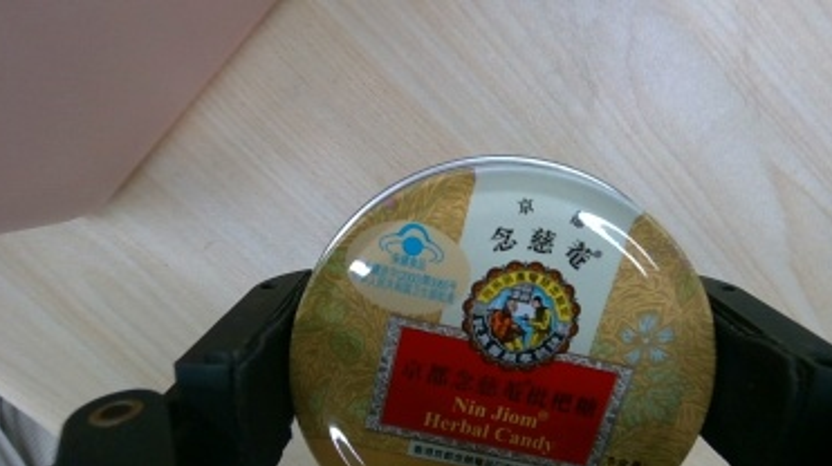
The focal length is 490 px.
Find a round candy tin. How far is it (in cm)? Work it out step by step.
Position in the image: (503, 337)
Edge pixels: (292, 346), (712, 346)
Size in the image = 712 - 292 = 420 px
True size ~ 5.9 cm
Depth = focal length * true size / size in the image = 490 * 5.9 / 420 = 6.9 cm
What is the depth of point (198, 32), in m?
0.128
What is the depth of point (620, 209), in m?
0.064
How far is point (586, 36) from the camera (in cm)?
15.7
